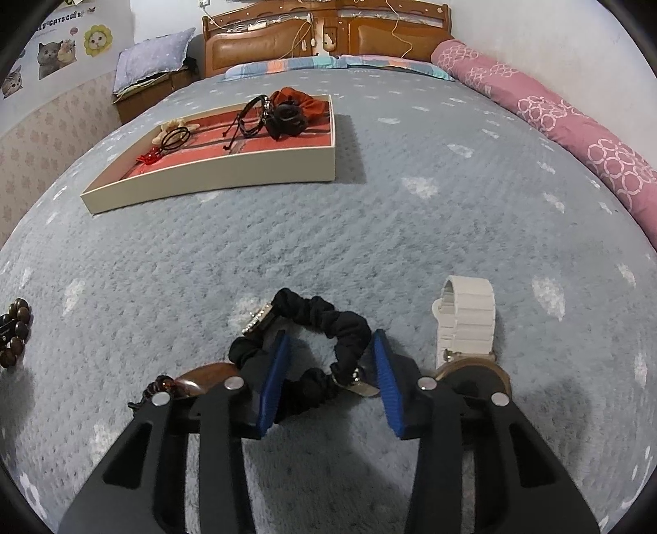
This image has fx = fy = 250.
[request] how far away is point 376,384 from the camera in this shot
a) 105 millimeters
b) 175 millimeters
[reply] a)
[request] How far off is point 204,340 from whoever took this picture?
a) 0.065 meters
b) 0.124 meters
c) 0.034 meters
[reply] b)
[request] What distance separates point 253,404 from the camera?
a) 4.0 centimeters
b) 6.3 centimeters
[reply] b)
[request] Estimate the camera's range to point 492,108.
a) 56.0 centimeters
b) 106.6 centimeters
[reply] a)
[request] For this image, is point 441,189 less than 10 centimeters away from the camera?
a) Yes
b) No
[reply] b)
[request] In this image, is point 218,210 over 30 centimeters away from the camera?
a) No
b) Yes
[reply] a)
